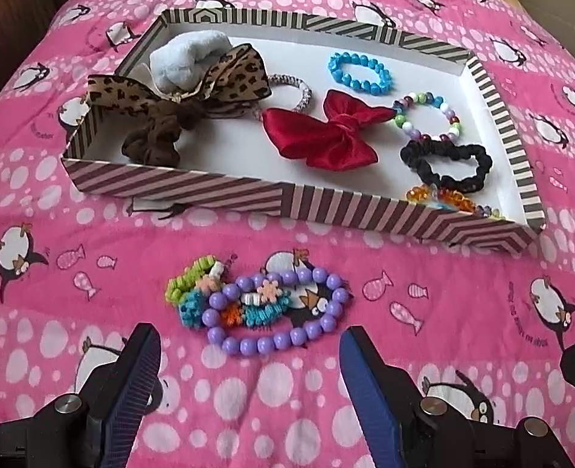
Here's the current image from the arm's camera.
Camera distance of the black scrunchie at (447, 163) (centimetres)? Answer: 28.1 cm
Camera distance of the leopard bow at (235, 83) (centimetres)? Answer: 27.1 cm
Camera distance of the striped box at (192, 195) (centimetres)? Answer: 22.7 cm
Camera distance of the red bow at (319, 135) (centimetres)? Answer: 25.1 cm
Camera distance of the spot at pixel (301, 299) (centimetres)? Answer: 21.4 cm
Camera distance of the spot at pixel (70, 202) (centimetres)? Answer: 23.5 cm
